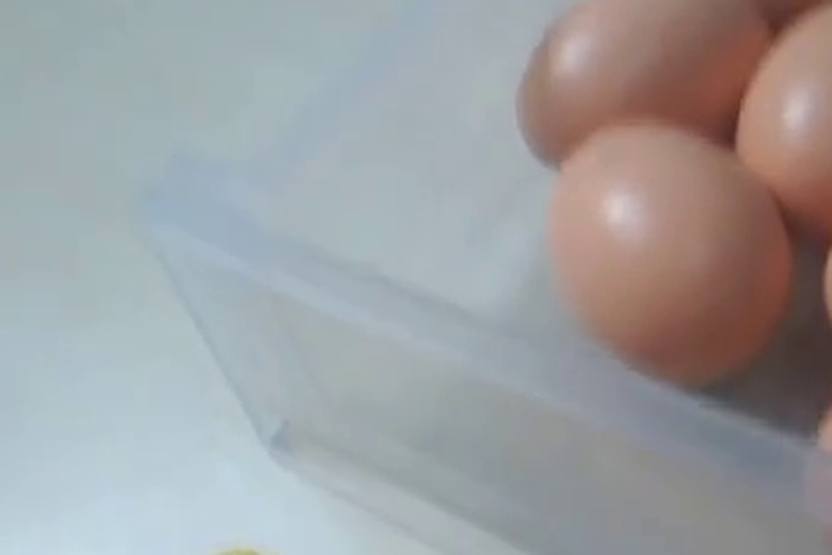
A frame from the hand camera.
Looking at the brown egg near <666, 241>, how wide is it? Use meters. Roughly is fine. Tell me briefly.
The brown egg near <666, 241> has a width of 0.05 m.
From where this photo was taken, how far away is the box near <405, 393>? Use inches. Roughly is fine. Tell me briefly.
The range from the camera to the box near <405, 393> is 8 in.
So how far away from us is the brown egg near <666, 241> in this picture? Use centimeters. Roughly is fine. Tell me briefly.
The brown egg near <666, 241> lies at roughly 21 cm from the camera.
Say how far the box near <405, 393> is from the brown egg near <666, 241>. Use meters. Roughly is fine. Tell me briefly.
The estimated distance from the brown egg near <666, 241> to the box near <405, 393> is 0.06 m.
